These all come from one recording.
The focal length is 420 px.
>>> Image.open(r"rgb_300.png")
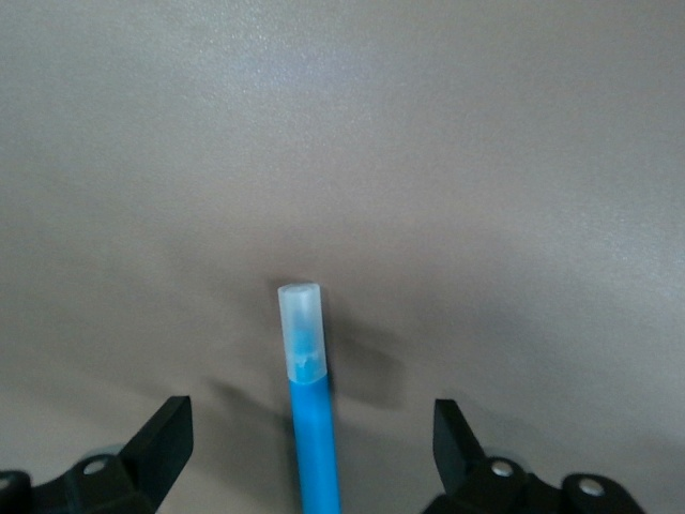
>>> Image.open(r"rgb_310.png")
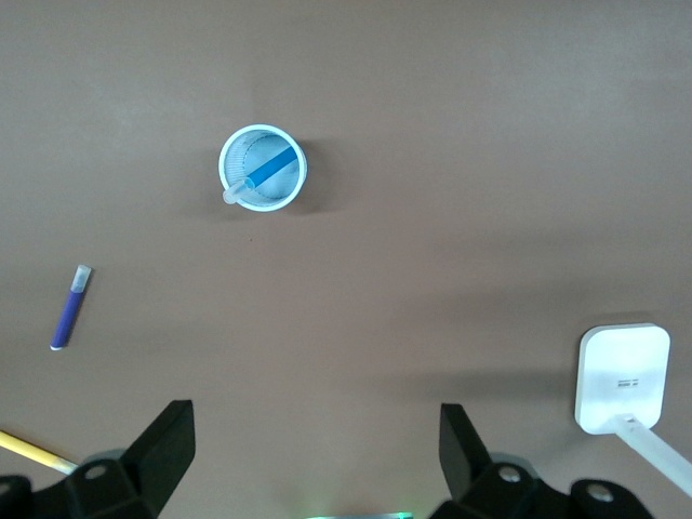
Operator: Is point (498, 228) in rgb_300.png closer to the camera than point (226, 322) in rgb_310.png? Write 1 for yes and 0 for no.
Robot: 1
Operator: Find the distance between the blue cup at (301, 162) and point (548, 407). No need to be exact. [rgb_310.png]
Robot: around 50 centimeters
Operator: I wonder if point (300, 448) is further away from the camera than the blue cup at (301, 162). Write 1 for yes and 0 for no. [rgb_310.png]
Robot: 1
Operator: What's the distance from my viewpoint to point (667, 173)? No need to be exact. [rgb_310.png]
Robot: around 54 centimeters
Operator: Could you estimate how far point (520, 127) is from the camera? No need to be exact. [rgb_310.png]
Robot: around 52 centimeters
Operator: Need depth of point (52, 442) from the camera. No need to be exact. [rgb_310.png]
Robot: around 63 centimeters
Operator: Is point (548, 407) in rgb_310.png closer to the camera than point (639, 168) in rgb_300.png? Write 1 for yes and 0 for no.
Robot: 0
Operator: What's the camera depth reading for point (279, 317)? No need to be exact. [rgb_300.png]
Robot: around 16 centimeters
